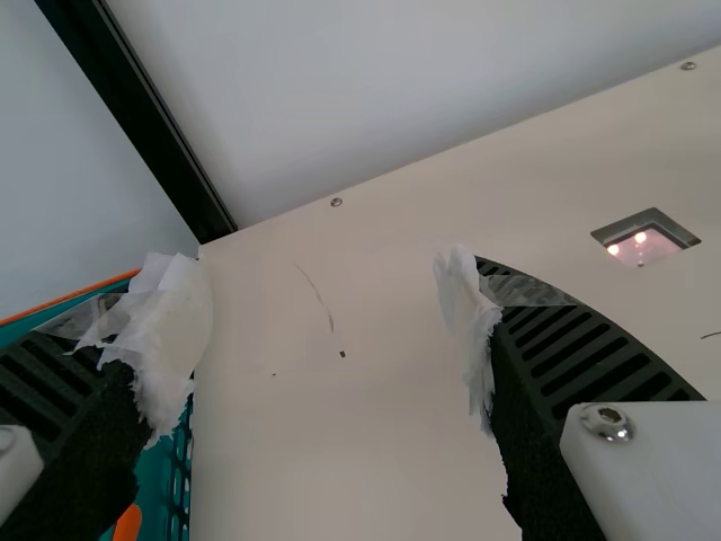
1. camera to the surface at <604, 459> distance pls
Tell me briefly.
The camera is separated from the surface at <604, 459> by 0.061m.
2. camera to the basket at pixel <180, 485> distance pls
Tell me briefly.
The camera is separated from the basket at pixel <180, 485> by 0.292m.
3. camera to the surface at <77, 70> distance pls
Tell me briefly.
The camera is separated from the surface at <77, 70> by 0.408m.
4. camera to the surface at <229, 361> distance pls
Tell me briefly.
The camera is separated from the surface at <229, 361> by 0.369m.
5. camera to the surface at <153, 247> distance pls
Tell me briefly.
The camera is separated from the surface at <153, 247> by 0.542m.
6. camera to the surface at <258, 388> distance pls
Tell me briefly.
The camera is separated from the surface at <258, 388> by 0.343m.
